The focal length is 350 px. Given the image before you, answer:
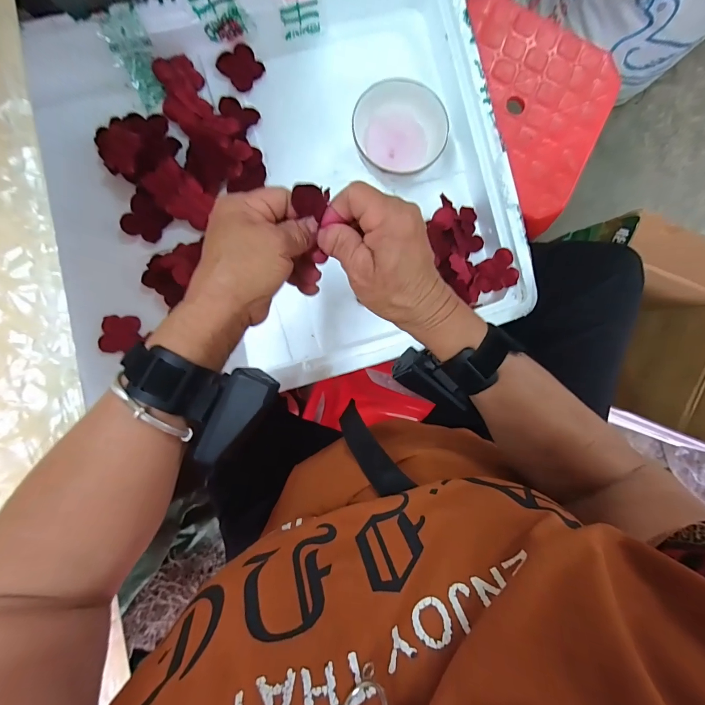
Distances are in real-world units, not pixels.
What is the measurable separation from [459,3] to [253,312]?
17.94 inches

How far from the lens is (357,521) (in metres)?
0.221

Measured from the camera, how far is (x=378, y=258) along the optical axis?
0.231 meters

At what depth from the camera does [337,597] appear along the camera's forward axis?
17.5cm

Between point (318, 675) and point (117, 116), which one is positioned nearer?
point (318, 675)

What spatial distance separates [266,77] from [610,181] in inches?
38.67

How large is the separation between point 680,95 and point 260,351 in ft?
4.359

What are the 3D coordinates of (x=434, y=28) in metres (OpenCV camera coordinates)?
(0.105, -0.413, 0.447)

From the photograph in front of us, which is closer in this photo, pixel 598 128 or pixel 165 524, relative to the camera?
pixel 598 128

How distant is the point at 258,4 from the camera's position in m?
0.405

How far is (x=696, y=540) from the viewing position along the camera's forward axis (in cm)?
15.9

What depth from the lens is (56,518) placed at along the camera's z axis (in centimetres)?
19.5

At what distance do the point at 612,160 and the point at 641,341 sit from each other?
552mm

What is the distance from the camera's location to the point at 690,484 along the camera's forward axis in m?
0.908

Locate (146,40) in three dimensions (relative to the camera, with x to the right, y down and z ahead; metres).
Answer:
(-0.237, -0.359, 0.404)

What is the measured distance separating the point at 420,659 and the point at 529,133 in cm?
62.2

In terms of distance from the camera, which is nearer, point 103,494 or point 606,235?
point 103,494

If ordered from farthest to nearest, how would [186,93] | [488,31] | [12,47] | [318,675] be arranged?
1. [488,31]
2. [186,93]
3. [12,47]
4. [318,675]

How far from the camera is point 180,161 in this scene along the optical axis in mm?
423

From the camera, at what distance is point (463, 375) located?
0.262 m

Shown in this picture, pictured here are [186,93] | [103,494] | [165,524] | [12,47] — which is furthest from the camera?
[165,524]

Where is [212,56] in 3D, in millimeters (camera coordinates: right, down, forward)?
(-172, -365, 433)

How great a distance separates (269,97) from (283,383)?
0.364m
